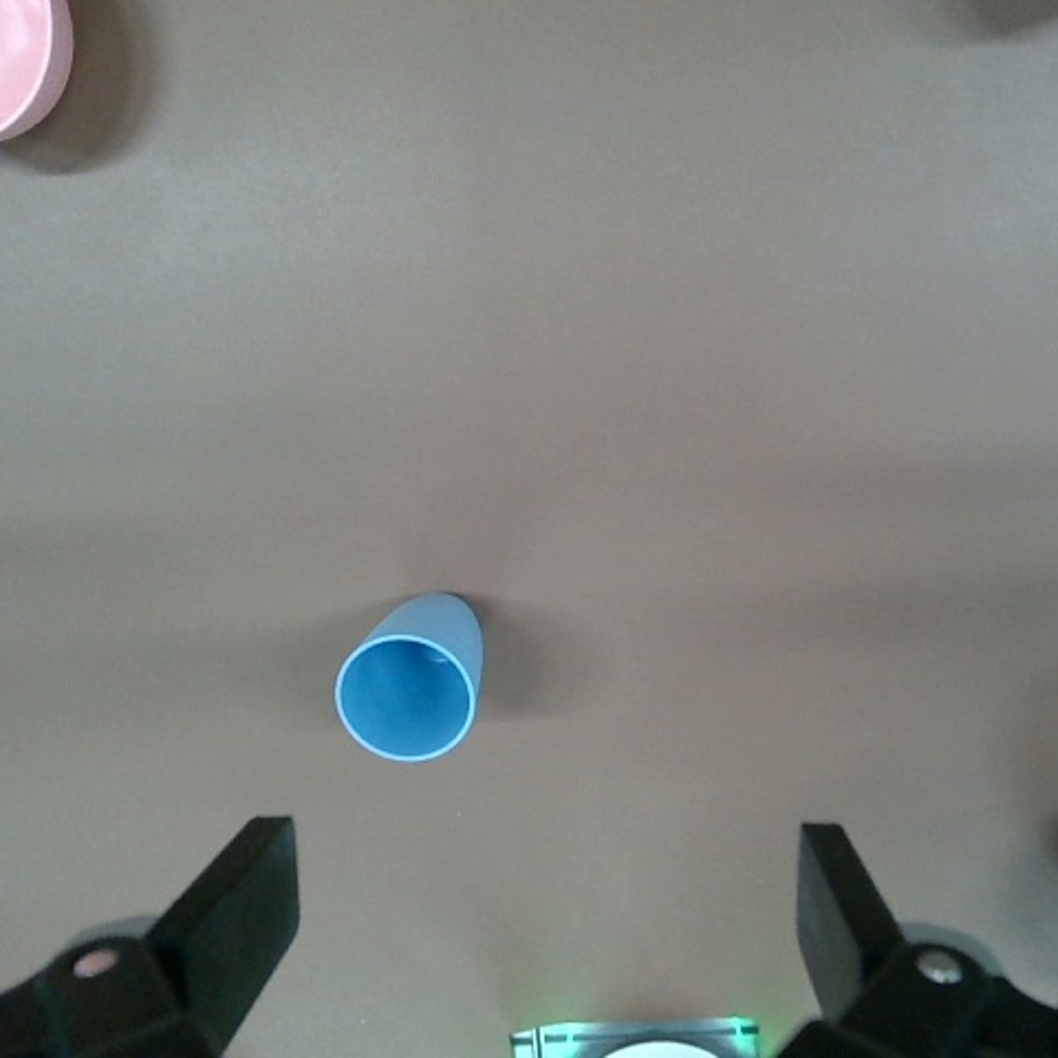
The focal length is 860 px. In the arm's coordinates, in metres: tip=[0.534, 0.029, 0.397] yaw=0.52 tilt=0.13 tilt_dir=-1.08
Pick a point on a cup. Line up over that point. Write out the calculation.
Cup: pixel (408, 684)
Going straight down, the gripper lands at: (589, 476)
Offset right in the picture ≈ -0.117 m
Offset up in the picture ≈ -0.126 m
Picture right, in the arm's axes = (cos(yaw), sin(yaw)) = (cos(0.52), sin(0.52)) = (0.868, 0.497)
Picture up, in the arm's axes = (-sin(yaw), cos(yaw)) = (-0.497, 0.868)
Move = offset right × picture right + offset up × picture up = -0.117 × (0.868, 0.497) + (-0.126) × (-0.497, 0.868) = (-0.039, -0.168) m
Goal = tip + move = (0.534, 0.029) + (-0.039, -0.168) = (0.495, -0.139) m
Distance to move = √((-0.039)² + (-0.168)²) = 0.172 m
Lined up before moving (within 0.02 m)? 0.172 ≥ 0.02, so no
